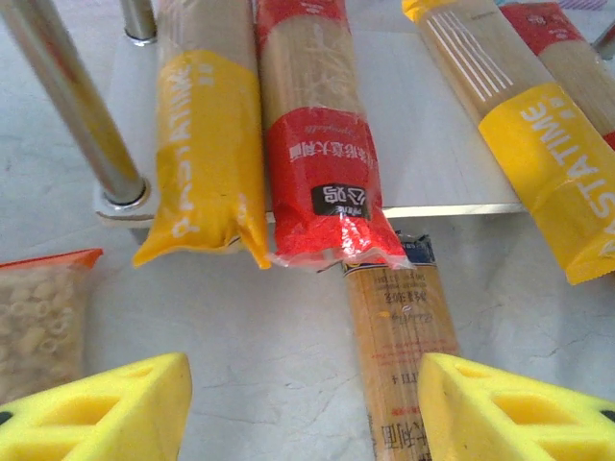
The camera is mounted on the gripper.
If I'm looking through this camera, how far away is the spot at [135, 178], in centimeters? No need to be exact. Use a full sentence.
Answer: The spot at [135, 178] lies at roughly 23cm from the camera.
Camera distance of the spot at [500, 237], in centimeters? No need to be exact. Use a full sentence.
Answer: The spot at [500, 237] appears at a camera distance of 35cm.
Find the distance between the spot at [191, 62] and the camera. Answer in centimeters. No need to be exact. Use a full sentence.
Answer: The distance from the camera to the spot at [191, 62] is 25cm.
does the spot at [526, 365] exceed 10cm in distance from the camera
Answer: yes
